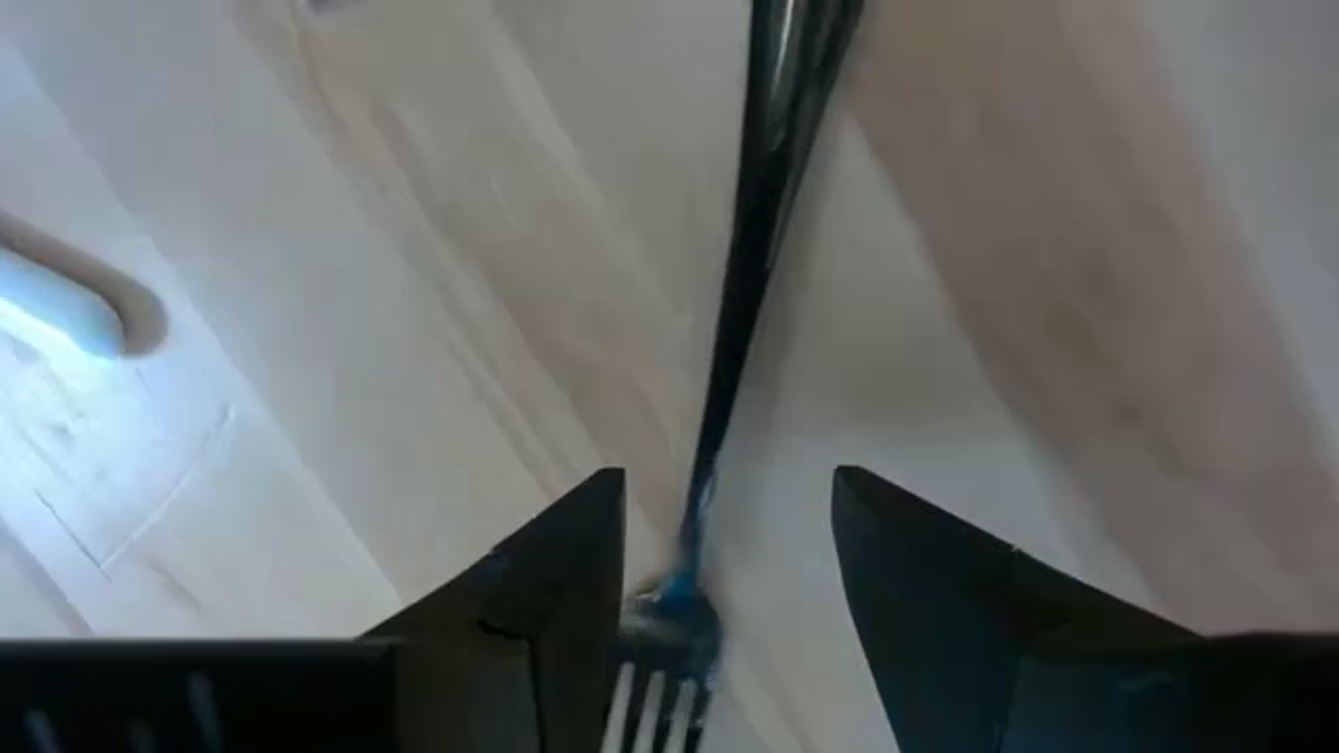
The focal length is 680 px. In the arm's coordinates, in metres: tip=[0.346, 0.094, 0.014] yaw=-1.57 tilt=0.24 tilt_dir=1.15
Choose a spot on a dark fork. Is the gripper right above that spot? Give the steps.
Dark fork: at (731, 314)
Spot straight below the gripper: (754, 445)
Gap right in the image ~ -0.005 m
Gap up in the image ~ 0.026 m
Image right, in the arm's axes = (cos(yaw), sin(yaw)) = (cos(-1.57), sin(-1.57)) = (0.001, -1.000)
Image up, in the arm's axes = (-sin(yaw), cos(yaw)) = (1.000, 0.001)
Move = gap right * image right + gap up * image up = -0.005 * (0.001, -1.000) + 0.026 * (1.000, 0.001) = (0.026, 0.005) m
New position = tip + move = (0.346, 0.094) + (0.026, 0.005) = (0.372, 0.099) m
Length of the move = sqrt(0.026**2 + 0.005**2) = 0.026 m
Lined up (within 0.02 m)? 0.026 >= 0.02, so no
